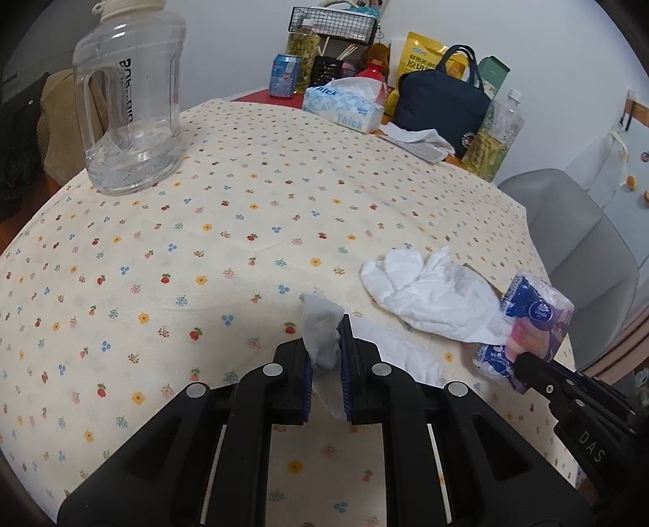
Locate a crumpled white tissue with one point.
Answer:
[321,328]

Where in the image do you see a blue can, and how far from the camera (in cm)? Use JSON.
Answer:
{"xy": [286, 75], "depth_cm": 45.4}

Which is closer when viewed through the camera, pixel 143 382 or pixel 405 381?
pixel 405 381

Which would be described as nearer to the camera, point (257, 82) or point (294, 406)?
point (294, 406)

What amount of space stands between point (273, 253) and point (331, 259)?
0.043 m

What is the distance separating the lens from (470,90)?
1.313ft

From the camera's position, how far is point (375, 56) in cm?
58.0

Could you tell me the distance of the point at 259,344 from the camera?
132mm

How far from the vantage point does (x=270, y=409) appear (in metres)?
0.062

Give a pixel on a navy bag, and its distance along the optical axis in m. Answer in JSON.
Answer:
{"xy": [441, 102], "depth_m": 0.433}

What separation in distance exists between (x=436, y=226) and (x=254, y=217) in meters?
0.192

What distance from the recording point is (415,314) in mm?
145

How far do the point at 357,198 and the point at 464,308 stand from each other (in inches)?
6.07

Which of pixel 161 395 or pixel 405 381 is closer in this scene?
pixel 405 381

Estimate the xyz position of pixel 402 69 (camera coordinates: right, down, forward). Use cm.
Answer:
(22.1, -53.1, 52.4)

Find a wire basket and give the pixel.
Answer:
(332, 24)

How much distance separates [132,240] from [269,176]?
149mm

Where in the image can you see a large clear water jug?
(129, 102)

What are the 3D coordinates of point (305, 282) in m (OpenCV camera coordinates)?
(-0.013, 0.015, 0.168)

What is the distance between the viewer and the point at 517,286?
0.417 feet

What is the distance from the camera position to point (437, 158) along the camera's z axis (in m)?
0.429

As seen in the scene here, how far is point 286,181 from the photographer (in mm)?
244

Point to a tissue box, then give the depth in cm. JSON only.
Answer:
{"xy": [345, 105], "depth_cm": 37.8}
